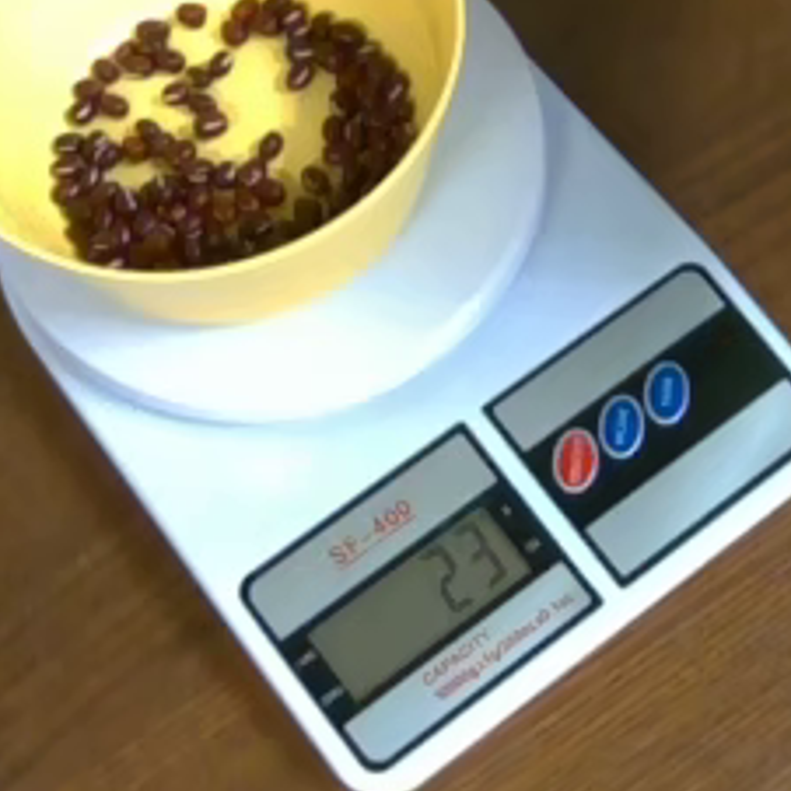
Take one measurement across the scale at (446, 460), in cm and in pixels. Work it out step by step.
True size ≈ 15.1 cm
Edge pixels: (171, 543), (647, 186)
Size in the image = √((647 - 171)² + (543 - 186)²) = 595 px
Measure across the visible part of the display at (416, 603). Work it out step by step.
True size ≈ 5.2 cm
Edge pixels: (332, 666), (506, 537)
Size in the image = √((506 - 332)² + (666 - 537)²) = 217 px
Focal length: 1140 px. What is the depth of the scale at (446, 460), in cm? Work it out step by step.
Distance = focal length × true size / size in the image = 1140 × 15.1 / 595 = 28.9 cm
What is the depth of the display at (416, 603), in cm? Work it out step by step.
Distance = focal length × true size / size in the image = 1140 × 5.2 / 217 = 27.3 cm
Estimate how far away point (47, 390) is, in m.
0.31
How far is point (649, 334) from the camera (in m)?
0.29
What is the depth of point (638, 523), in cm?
27.6
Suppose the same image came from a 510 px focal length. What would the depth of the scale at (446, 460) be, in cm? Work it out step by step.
Distance = focal length × true size / size in the image = 510 × 15.1 / 595 = 12.9 cm
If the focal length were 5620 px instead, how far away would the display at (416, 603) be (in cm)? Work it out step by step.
Distance = focal length × true size / size in the image = 5620 × 5.2 / 217 = 134.7 cm
